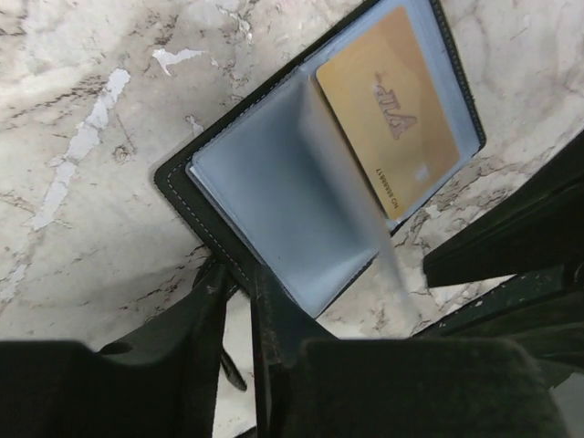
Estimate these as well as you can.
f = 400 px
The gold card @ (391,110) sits 18.9 cm from the camera.
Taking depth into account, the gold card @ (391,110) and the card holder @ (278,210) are 7.2 cm apart.
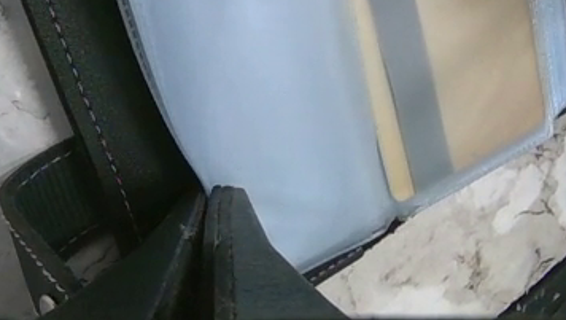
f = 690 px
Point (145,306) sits 8.3 cm from the camera.
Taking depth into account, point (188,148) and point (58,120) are 2.7 cm apart.
